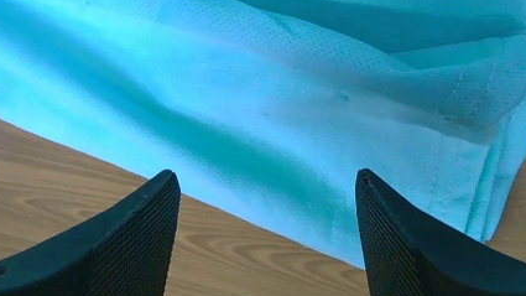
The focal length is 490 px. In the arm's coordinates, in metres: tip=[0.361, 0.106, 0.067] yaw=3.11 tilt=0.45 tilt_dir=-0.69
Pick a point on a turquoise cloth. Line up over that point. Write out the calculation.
Turquoise cloth: at (265, 8)
Going straight down, the gripper lands at: (313, 98)
Error right in the picture: about -0.020 m
Error up in the picture: about 0.033 m
Picture right, in the arm's axes = (cos(yaw), sin(yaw)) = (cos(3.11), sin(3.11)) = (-1.000, 0.032)
Picture up, in the arm's axes = (-sin(yaw), cos(yaw)) = (-0.032, -1.000)
Move = error right * picture right + error up * picture up = -0.020 * (-1.000, 0.032) + 0.033 * (-0.032, -1.000) = (0.019, -0.034) m
New position = tip + move = (0.361, 0.106) + (0.019, -0.034) = (0.380, 0.072) m
Length of the move = sqrt(0.019^2 + (-0.034)^2) = 0.039 m
Lined up to begin with (within 0.02 m)? 0.039 >= 0.02, so no
